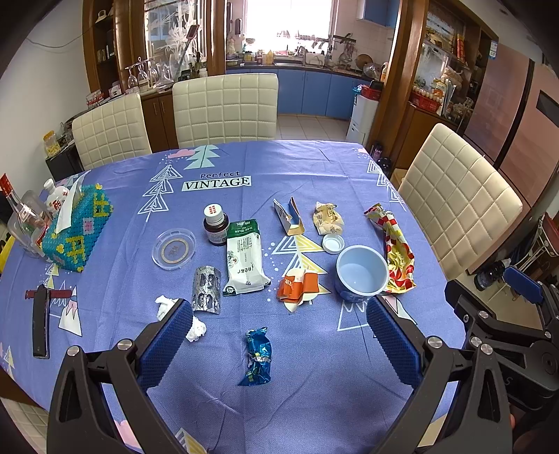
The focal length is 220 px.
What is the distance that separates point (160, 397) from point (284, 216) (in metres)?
0.37

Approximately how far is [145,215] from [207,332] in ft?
0.99

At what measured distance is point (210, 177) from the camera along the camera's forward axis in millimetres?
498

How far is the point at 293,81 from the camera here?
237.7 cm

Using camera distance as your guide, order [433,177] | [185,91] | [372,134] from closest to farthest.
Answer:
1. [433,177]
2. [185,91]
3. [372,134]

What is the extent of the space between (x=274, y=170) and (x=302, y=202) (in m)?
0.13

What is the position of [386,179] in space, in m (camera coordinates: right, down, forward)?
(0.303, -0.165, 0.541)

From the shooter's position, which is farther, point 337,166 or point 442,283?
point 337,166

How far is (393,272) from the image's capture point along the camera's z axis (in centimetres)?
33.3

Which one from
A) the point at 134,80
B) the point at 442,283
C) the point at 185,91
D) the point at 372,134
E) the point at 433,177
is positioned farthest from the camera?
the point at 372,134

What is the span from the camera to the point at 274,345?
0.894 feet

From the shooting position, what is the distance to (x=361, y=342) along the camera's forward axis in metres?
0.28

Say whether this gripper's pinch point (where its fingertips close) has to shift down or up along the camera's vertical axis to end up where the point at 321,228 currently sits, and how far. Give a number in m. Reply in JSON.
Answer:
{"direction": "up", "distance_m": 0.051}

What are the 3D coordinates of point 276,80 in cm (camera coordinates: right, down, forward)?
(-1.2, -54.8, 60.6)

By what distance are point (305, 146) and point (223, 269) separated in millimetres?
463

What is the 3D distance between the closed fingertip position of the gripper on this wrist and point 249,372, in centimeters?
17.0

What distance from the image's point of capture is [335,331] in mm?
286

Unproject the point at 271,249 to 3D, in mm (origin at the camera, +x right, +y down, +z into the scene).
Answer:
(-13, 20, 377)

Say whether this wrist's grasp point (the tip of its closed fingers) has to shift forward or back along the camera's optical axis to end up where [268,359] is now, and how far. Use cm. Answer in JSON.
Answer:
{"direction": "forward", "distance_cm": 10.9}

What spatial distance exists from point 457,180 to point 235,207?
2.005 ft

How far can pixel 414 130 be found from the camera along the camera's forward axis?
4.567 feet

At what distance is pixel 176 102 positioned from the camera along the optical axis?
60.6 cm

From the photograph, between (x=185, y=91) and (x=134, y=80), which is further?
(x=134, y=80)

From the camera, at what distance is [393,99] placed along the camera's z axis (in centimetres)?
143.9

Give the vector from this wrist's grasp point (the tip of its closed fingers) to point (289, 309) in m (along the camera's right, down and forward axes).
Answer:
(0.015, 0.073, 0.178)

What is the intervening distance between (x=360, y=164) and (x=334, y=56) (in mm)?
3225

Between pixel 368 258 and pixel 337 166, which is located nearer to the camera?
pixel 368 258
